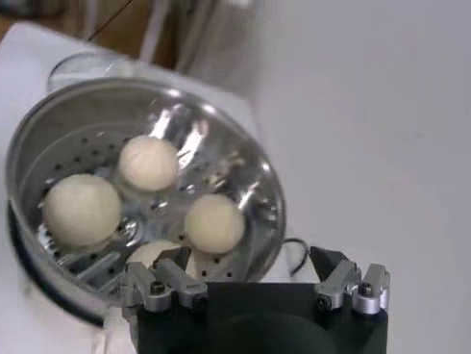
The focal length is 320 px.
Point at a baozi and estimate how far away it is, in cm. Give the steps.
Location: (148, 162)
Endpoints: (118, 164), (178, 164)
Size in the image = 178 - 118 = 60 px
Physical size ~ 7.3 cm
Depth = focal length * physical size / size in the image = 320 * 7.3 / 60 = 38.9 cm
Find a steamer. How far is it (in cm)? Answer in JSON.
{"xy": [40, 115], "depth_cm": 31.6}
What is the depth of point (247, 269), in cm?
38.7
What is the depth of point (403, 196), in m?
0.43
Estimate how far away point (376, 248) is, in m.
0.45
